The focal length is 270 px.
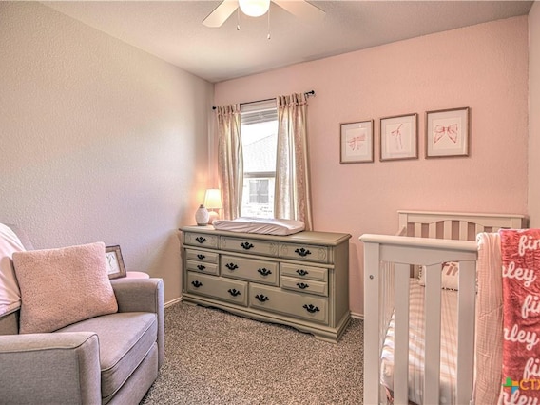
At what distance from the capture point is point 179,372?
5.90 ft

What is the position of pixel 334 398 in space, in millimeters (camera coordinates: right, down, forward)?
(369, 1123, 1534)

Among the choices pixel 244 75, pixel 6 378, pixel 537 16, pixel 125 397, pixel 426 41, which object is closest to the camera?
pixel 6 378

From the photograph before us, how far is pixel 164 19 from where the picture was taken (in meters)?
2.08

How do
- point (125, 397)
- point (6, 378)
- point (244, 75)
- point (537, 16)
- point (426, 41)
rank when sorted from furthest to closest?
point (244, 75) > point (426, 41) > point (537, 16) > point (125, 397) > point (6, 378)

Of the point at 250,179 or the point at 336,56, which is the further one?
the point at 250,179

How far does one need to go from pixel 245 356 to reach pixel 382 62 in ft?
8.80

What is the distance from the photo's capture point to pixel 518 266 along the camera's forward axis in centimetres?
79

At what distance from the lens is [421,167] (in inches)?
89.5

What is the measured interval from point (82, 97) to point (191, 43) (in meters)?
1.00

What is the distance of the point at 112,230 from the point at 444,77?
10.1 feet

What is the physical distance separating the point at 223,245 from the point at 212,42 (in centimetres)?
185

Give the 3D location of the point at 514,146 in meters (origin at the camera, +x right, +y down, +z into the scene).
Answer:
(1.84, -0.42, 1.96)

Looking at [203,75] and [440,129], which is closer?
[440,129]

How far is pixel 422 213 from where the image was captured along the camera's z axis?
7.23ft

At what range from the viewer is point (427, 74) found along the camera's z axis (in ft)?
7.31

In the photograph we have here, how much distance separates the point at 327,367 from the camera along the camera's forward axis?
1820mm

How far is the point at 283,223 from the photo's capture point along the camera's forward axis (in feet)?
8.17

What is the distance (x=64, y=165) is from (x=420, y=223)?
2.84 meters

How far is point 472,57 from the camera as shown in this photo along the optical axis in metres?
2.08

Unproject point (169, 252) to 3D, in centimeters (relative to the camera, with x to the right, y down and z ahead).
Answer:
(-106, 53, 292)

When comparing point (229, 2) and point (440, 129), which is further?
point (440, 129)

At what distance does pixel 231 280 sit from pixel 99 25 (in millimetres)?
2416
